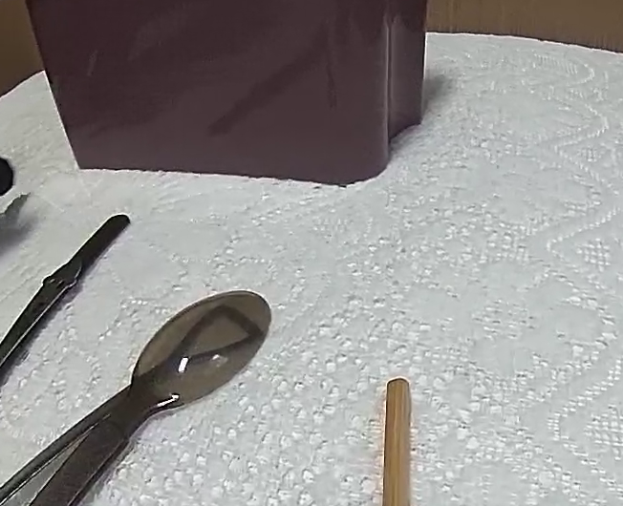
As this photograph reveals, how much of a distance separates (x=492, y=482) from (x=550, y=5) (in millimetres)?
361

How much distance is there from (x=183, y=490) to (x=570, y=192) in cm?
18.0

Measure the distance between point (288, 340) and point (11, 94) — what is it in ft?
1.51

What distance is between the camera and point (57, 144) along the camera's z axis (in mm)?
350

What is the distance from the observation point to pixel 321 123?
0.23 m

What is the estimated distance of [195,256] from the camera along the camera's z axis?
0.725ft

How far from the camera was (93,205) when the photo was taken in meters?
0.27

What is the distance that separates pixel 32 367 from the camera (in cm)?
19.2

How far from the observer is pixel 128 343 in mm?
191

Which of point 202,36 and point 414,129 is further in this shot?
point 414,129

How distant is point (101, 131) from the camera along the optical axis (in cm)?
28.5

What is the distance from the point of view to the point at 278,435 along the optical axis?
150 mm

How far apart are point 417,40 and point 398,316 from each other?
13.9 cm

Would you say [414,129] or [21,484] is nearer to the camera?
[21,484]

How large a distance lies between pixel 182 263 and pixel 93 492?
3.70 inches

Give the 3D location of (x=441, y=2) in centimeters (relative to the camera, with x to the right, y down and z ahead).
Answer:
(8.2, -18.8, 40.1)

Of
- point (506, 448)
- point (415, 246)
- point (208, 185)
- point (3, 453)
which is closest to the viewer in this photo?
point (506, 448)

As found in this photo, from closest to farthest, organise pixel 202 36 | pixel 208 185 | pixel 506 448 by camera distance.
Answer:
pixel 506 448, pixel 202 36, pixel 208 185

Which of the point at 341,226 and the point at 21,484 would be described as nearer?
the point at 21,484

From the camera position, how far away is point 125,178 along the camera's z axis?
28.7 centimetres

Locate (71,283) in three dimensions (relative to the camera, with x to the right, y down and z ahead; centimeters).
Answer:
(-9.4, 0.6, 21.7)

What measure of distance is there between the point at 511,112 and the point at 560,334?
15.9 cm

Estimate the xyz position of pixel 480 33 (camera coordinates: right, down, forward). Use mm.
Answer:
(112, -167, 404)
